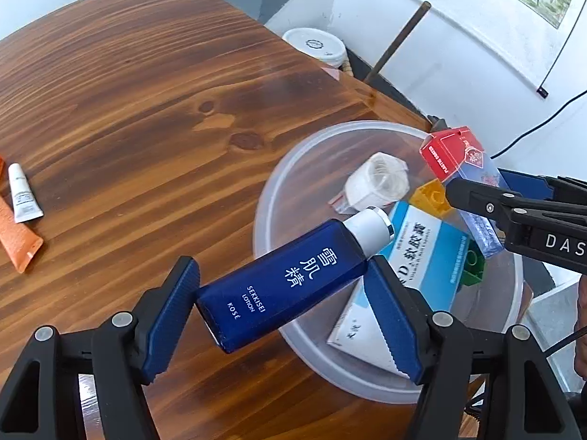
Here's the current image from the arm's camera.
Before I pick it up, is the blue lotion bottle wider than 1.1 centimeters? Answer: Yes
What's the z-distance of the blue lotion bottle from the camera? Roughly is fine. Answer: The camera is 10 centimeters from the blue lotion bottle.
